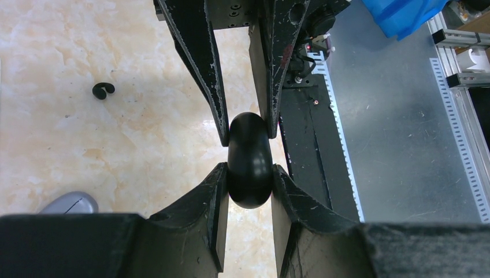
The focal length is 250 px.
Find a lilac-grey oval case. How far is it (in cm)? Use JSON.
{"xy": [69, 204], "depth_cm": 27.3}
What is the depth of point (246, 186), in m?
0.121
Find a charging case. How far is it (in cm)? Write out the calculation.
Position in the image: (249, 159)
Opposite edges: (227, 160), (271, 160)
Size in pixels = 271 - 227 = 44 px
Physical size ~ 2.3 cm
Distance = focal length * physical size / size in pixels = 250 * 2.3 / 44 = 13.1 cm
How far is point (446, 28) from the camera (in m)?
0.689
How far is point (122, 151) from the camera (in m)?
0.330
